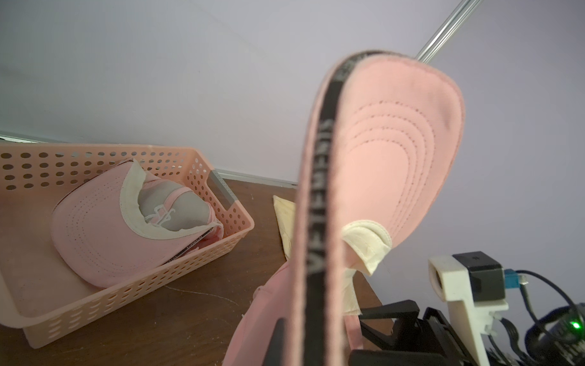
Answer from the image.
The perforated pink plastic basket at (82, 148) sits 11.9in from the camera.
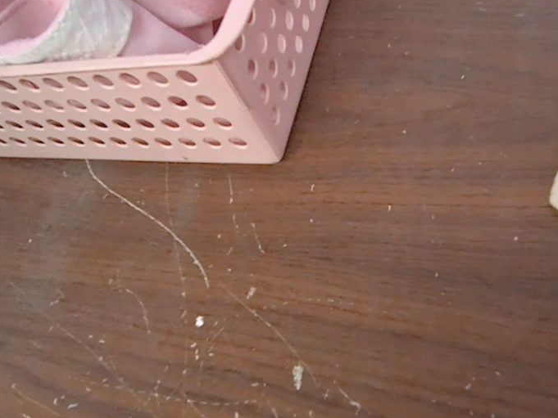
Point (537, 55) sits 10.8in from the camera.
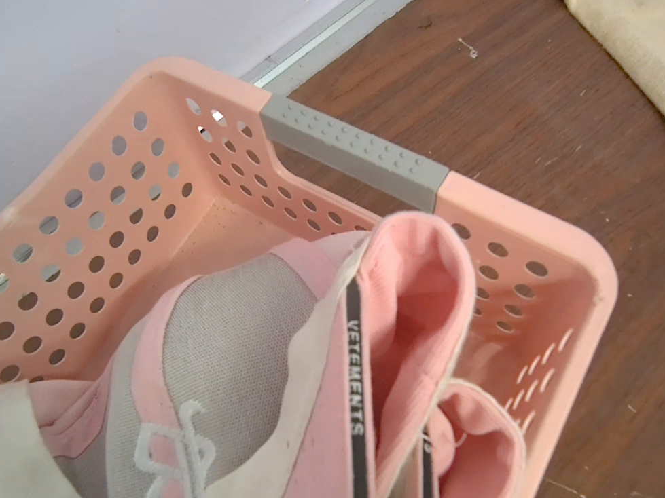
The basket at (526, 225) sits 6.2in from the camera.
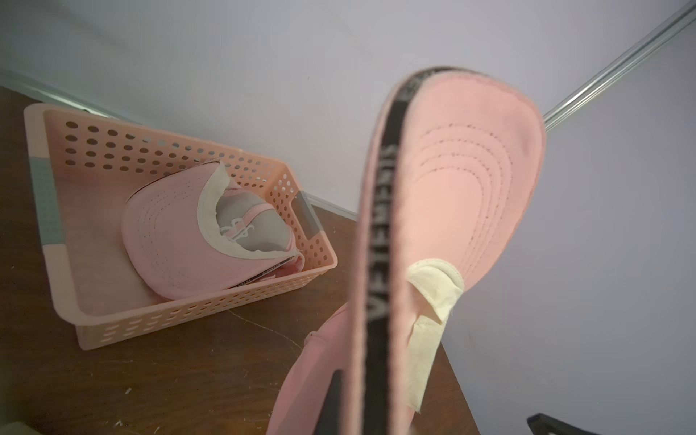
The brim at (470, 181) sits 3.9in from the camera.
